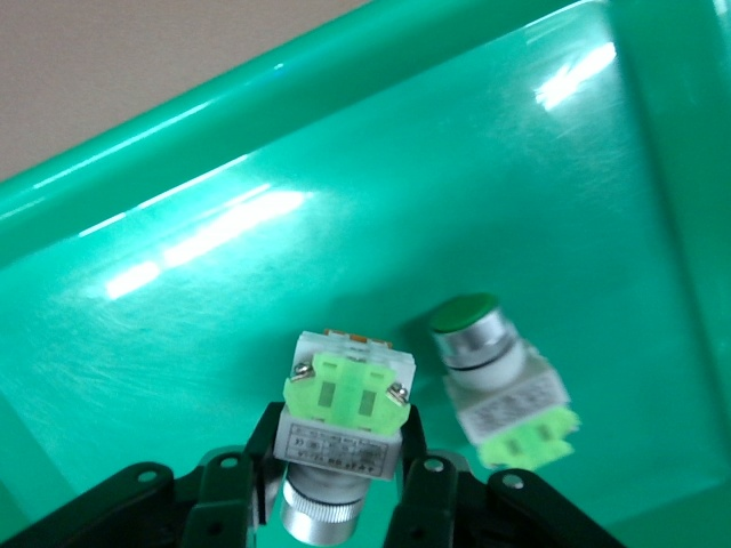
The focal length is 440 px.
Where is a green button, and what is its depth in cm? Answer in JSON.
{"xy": [463, 311], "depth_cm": 16.0}
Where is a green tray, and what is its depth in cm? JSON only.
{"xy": [423, 153], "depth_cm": 16.1}
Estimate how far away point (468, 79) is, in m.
0.155
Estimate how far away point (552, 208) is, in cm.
16.7
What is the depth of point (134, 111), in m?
0.156
